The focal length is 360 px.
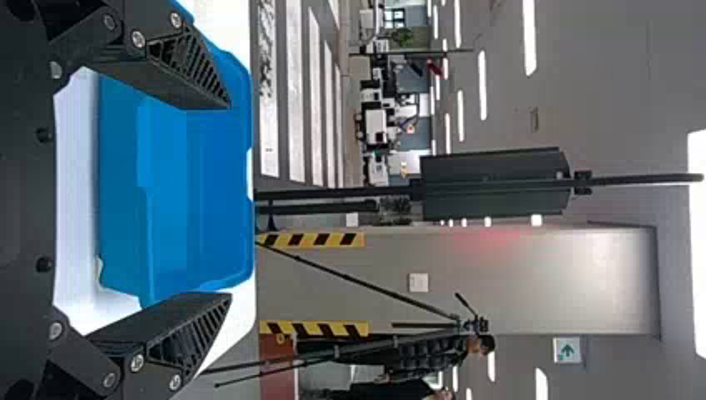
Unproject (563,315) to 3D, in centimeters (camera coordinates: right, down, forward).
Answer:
(136.1, 77.7, 237.4)

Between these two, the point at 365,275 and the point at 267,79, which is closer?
the point at 365,275

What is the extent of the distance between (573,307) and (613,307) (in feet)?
0.812

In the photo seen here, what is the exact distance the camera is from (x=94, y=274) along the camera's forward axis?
14.20 inches

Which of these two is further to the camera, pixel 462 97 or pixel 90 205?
pixel 462 97

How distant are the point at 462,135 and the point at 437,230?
182.32 inches

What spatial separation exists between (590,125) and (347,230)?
2.305m

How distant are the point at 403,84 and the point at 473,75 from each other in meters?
1.290

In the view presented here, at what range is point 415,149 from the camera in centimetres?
685.3

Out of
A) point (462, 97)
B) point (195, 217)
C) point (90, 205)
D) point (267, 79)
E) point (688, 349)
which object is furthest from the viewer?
point (462, 97)

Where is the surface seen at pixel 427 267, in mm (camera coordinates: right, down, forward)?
(477, 476, 2497)

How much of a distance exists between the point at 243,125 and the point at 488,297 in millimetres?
2293

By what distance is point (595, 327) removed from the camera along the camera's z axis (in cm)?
234.9

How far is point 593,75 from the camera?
3069 millimetres

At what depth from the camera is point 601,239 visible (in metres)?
2.372

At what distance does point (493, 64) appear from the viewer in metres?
5.626

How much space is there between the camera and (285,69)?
11.523ft

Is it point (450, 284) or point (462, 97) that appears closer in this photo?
point (450, 284)

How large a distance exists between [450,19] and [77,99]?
7690mm

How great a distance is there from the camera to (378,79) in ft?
23.041

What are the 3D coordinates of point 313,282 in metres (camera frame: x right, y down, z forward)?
(-0.312, 0.595, 2.563)

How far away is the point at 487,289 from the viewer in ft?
8.005

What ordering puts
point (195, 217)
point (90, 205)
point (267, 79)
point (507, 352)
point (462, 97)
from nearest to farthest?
point (90, 205) < point (195, 217) < point (267, 79) < point (507, 352) < point (462, 97)
